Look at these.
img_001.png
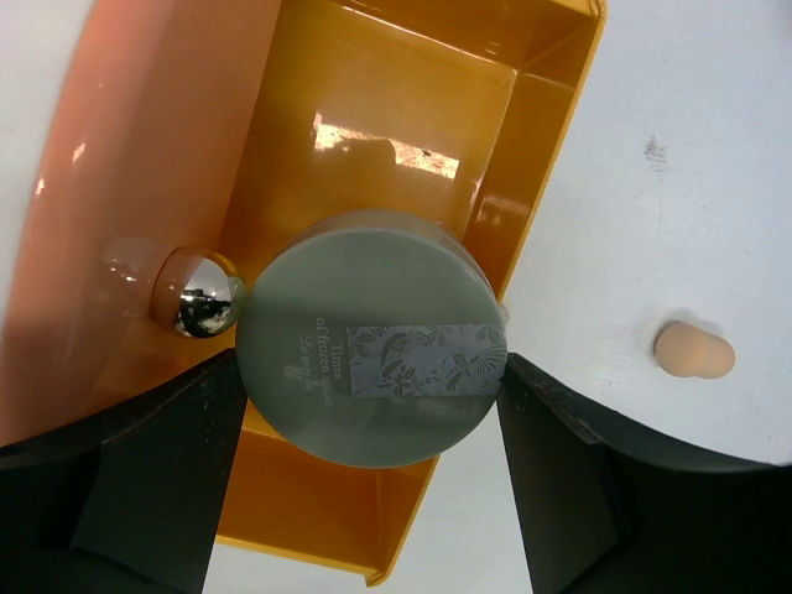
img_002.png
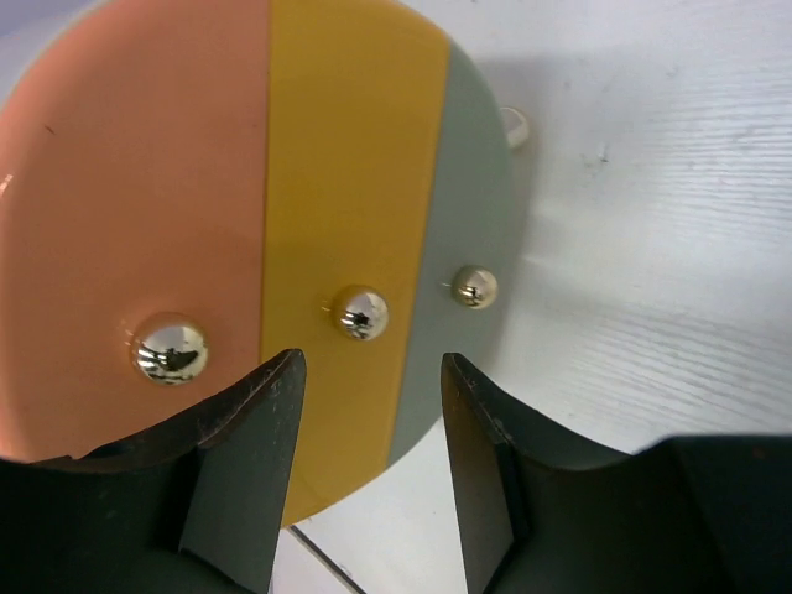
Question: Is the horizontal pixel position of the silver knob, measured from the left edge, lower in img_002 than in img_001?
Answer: No.

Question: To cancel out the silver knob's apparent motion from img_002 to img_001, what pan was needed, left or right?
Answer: Left.

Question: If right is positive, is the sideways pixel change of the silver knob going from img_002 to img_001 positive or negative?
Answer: Negative.

